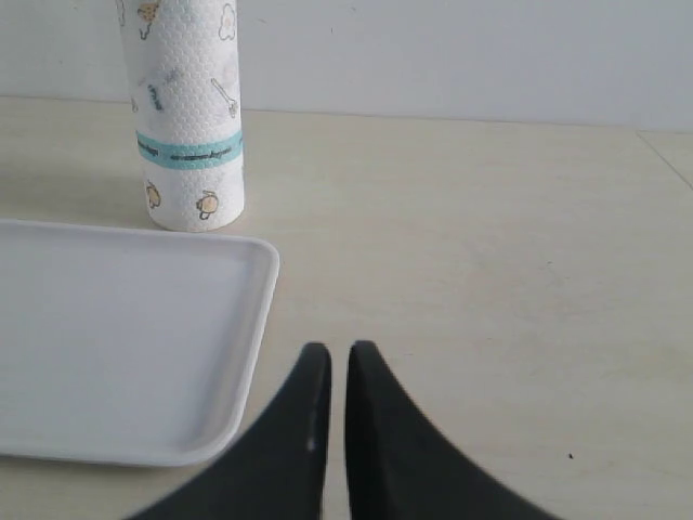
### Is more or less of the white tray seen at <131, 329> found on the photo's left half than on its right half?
More

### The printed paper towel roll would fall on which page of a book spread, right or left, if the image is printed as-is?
Left

